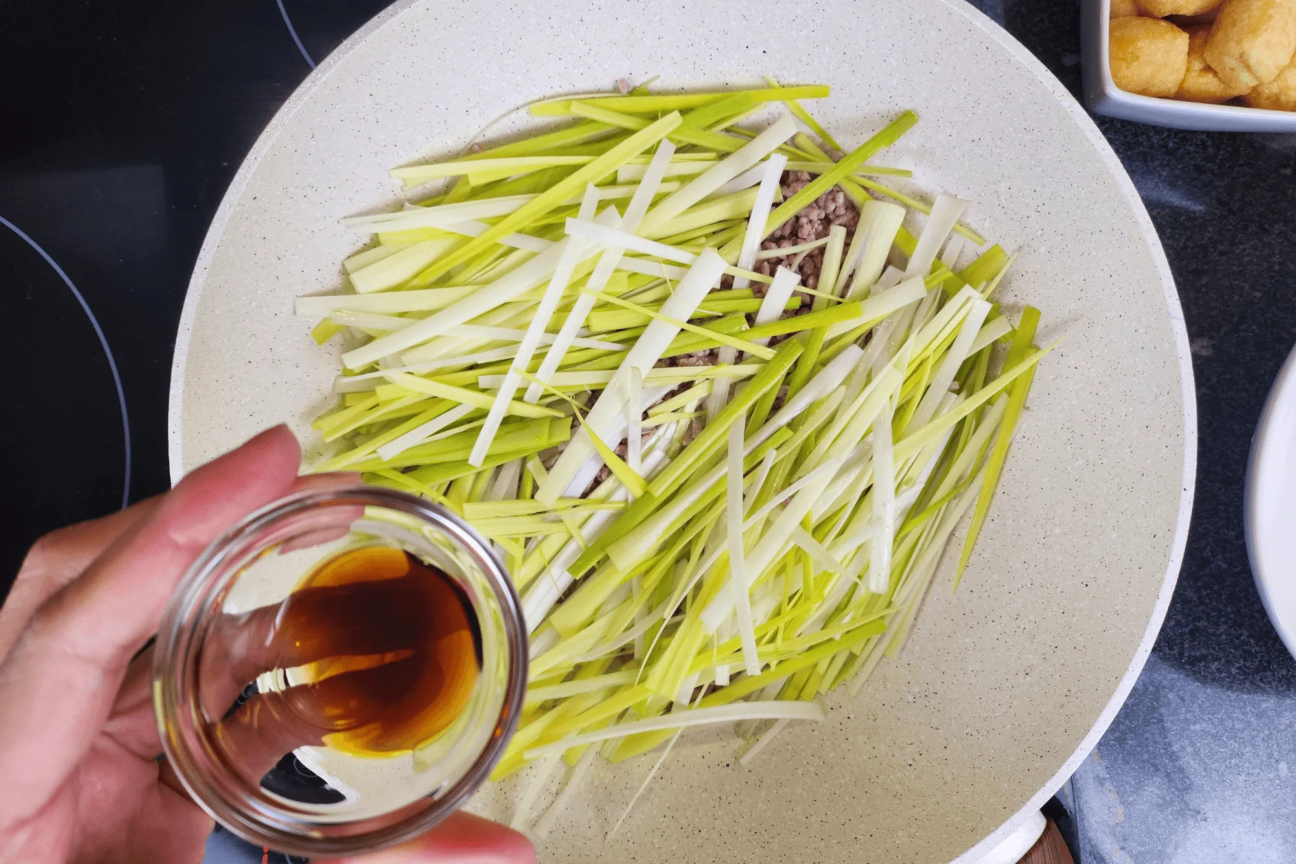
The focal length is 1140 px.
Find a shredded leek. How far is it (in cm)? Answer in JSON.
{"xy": [662, 449], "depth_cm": 31.3}
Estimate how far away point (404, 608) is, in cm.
25.6
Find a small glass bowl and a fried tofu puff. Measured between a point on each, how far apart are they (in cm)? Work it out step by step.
Small glass bowl: pixel (319, 772), depth ≈ 25.4 cm
Fried tofu puff: pixel (1147, 56), depth ≈ 31.2 cm
Gap in the image plane ≈ 27.5 cm
Depth gap = 31.2 − 25.4 = 5.8 cm
Total distance = √(gap in the image plane² + depth gap²) = √(27.5² + 5.8²) = 28.1 cm
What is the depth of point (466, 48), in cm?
29.3
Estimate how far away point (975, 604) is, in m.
0.317
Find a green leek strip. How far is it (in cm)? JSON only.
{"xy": [678, 100], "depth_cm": 30.4}
